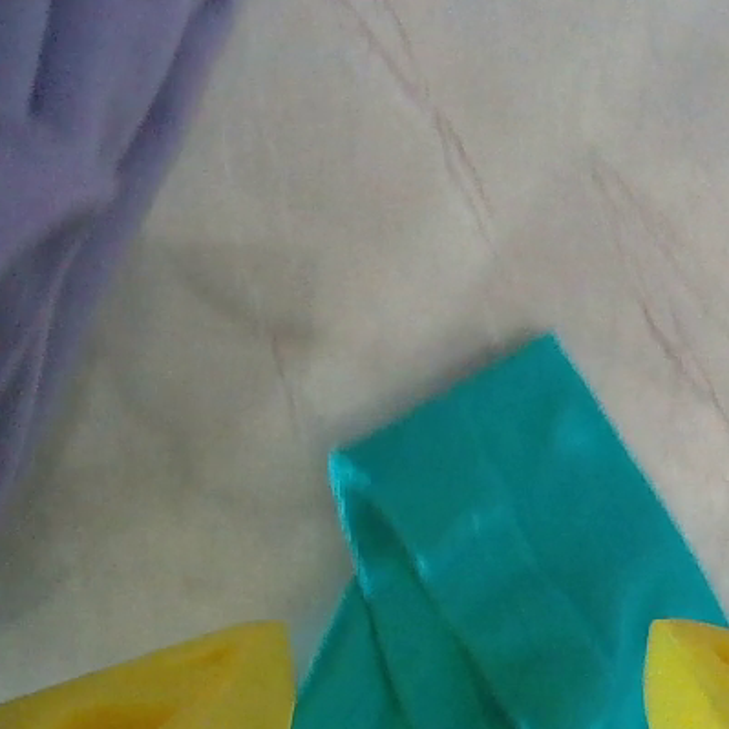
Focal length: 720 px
Query: How far do I need to slide sideways to line up with the lavender garment at pixel (x=17, y=221) (centimetres)? Leave out the unit. Use signs: + is right.
Result: -4.0
Query: Which direction, up or down in its own view, must the hand go to point right at the lavender garment at pixel (x=17, y=221)?
Result: up
Query: Along the viewing direction, how far away is the lavender garment at pixel (x=17, y=221) (centimetres)? Leave out the unit.
Result: 6.3
